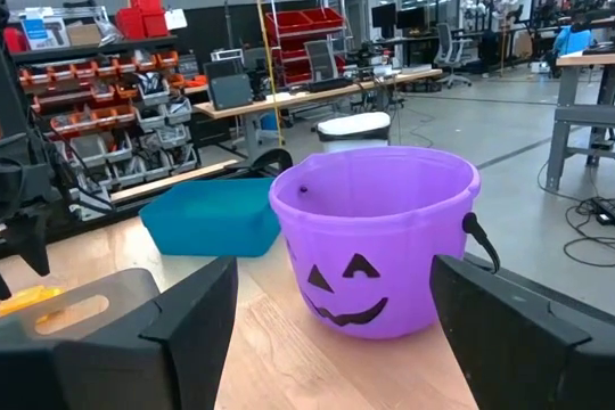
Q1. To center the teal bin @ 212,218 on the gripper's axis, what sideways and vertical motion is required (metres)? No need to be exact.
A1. Go 0.13 m left and 0.12 m down.

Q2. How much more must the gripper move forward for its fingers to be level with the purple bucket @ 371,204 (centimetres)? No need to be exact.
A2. Roughly 28 cm ahead of the tips.

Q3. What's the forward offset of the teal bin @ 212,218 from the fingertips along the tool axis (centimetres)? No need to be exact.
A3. 34 cm in the pointing direction.

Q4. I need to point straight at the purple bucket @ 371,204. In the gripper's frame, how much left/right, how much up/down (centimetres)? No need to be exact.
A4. It's 7 cm right and 8 cm down.

